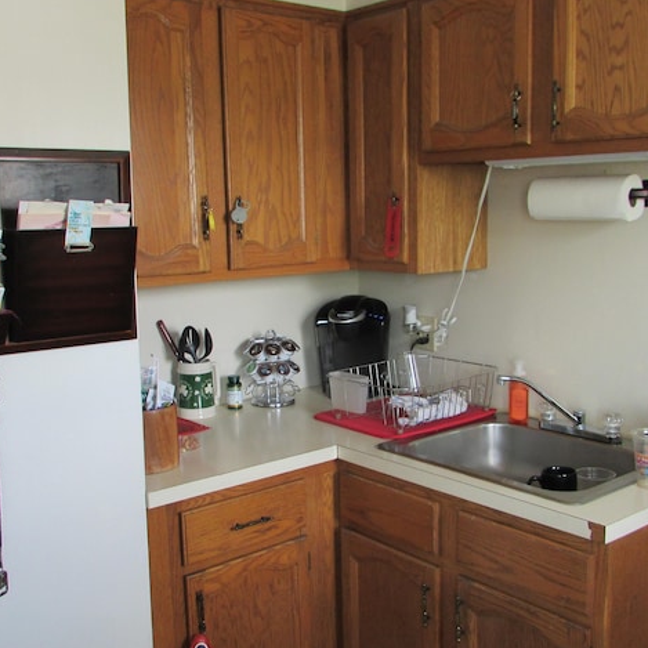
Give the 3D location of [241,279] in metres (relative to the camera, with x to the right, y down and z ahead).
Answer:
(-0.24, -0.13, 2.63)

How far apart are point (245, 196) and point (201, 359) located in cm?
50

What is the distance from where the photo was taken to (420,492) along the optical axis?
212 centimetres

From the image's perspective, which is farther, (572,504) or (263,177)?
(263,177)

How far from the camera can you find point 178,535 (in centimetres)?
206

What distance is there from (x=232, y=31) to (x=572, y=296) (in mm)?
1139

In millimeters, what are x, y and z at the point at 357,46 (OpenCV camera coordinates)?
(94, -788, 2565)

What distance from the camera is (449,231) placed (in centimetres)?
251

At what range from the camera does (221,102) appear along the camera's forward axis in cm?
238

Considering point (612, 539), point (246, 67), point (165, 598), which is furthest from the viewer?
point (246, 67)

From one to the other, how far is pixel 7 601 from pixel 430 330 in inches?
58.3

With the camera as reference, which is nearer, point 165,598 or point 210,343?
point 165,598

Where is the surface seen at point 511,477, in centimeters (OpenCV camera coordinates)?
(50, 41, 236)

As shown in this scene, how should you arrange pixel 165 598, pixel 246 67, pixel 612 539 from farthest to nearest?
1. pixel 246 67
2. pixel 165 598
3. pixel 612 539

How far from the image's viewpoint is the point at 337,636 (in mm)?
2402

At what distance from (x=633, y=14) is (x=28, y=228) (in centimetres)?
130

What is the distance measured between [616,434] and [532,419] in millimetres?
299

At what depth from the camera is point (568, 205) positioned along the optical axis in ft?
7.13

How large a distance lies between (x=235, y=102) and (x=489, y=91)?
676mm

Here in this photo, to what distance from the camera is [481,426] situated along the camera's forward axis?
2426mm

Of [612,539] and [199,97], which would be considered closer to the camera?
[612,539]

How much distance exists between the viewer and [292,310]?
113 inches

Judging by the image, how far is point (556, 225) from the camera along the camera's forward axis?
93.9 inches
